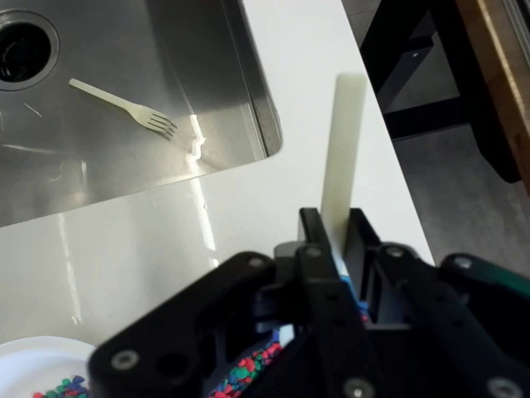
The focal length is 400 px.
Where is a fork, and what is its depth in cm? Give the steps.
Position in the image: (151, 119)
Edge pixels: (70, 80), (175, 130)
Size in pixels = sqrt((175 - 70)**2 + (130 - 80)**2) = 116 px
Real size ~ 15.3 cm
Distance = focal length * real size / size in pixels = 400 * 15.3 / 116 = 52.8 cm
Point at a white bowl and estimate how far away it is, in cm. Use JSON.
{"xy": [24, 366], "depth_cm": 27.3}
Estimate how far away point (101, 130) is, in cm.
51.1
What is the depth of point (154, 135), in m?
0.508
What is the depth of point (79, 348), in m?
0.250
